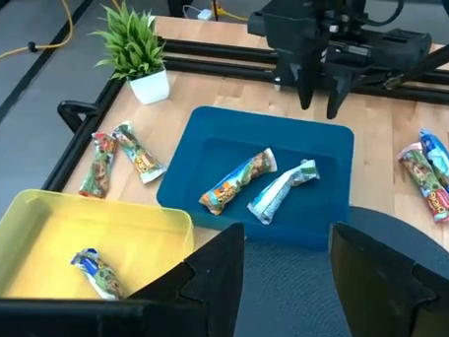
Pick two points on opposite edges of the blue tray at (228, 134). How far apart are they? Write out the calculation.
Real span ≈ 19.3 cm
Opposite edges: (248, 237), (267, 115)
Apparent span = √((267 − 248)² + (237 − 115)²) = 123 px
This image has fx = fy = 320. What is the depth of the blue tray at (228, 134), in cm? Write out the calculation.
Distance = focal length × real span ÷ apparent span = 320 × 19.3 ÷ 123 = 50.2 cm
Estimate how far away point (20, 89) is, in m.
1.939
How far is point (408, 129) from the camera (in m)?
0.563
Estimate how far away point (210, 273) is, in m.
0.069
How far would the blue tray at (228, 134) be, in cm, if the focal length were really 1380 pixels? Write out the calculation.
Distance = focal length × real span ÷ apparent span = 1380 × 19.3 ÷ 123 = 216.5 cm
